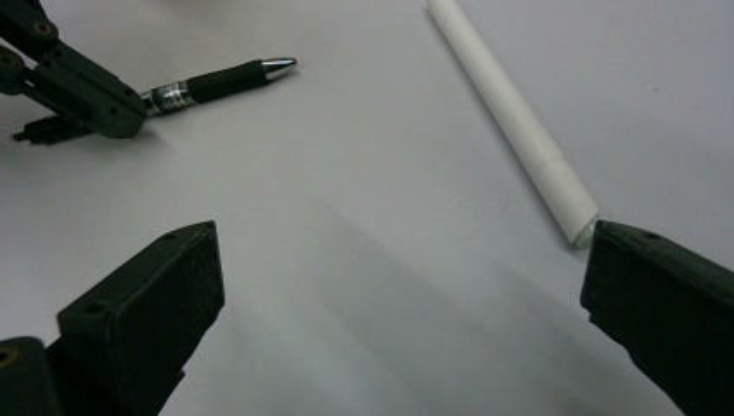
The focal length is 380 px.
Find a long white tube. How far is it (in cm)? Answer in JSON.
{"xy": [570, 201], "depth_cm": 12.1}
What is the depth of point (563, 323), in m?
0.114
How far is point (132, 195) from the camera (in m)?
0.167
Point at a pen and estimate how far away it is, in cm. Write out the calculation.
Pixel: (206, 87)
Endpoints: (147, 104), (297, 62)
Span in pixels = √((297 - 147)² + (104 - 62)²) = 156 px
Actual span ≈ 7.6 cm
Depth = focal length × actual span / span in pixels = 380 × 7.6 / 156 = 18.5 cm
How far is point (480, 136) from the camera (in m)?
0.152
